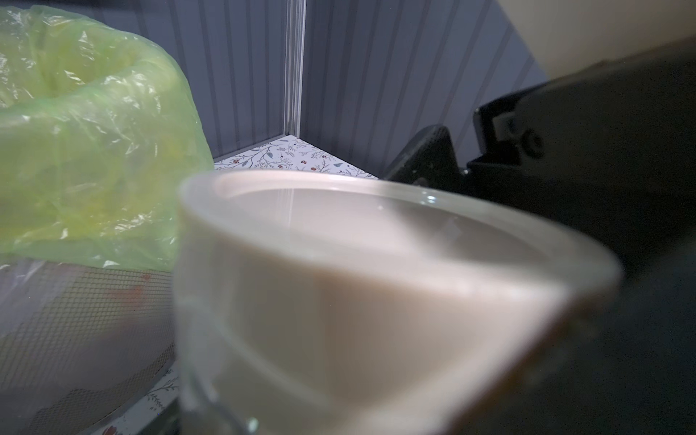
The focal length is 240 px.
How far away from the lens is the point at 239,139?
2.259 ft

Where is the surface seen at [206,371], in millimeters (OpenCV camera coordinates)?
(-38, 38, 65)

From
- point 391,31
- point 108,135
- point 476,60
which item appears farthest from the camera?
point 391,31

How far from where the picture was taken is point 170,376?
280mm

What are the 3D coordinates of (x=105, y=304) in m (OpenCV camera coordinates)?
(-0.189, 0.064, 0.190)

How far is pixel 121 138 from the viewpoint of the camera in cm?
13.4

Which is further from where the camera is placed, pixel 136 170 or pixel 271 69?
pixel 271 69

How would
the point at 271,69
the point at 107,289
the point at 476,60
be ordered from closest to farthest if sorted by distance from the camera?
the point at 107,289, the point at 476,60, the point at 271,69

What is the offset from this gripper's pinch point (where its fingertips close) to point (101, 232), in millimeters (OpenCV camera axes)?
(-146, -42, 49)

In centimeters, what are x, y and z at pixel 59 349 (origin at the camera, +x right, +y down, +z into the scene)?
(-21.2, 9.1, 17.9)

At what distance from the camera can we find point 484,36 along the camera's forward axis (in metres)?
0.478

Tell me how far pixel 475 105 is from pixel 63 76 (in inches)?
24.68

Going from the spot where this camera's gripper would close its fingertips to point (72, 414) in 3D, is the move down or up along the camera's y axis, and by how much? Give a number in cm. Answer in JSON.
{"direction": "down", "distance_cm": 11.4}

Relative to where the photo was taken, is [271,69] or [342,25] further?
[271,69]

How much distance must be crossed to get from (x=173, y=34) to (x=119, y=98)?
0.461m

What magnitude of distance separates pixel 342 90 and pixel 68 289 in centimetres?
67.2

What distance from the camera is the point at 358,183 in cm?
7.7

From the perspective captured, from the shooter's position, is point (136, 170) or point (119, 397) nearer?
point (136, 170)

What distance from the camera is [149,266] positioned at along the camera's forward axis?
17.6 centimetres

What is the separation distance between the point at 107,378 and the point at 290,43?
0.754 m

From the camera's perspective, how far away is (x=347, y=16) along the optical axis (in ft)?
1.952

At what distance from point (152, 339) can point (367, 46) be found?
26.46 inches

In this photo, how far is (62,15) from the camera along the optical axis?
0.212 meters

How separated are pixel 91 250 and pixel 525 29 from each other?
8.65 inches

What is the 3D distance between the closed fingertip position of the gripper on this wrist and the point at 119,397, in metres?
0.312

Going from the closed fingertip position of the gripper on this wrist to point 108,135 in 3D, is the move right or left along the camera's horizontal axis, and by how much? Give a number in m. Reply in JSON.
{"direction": "left", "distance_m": 0.127}

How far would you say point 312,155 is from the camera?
28.68 inches
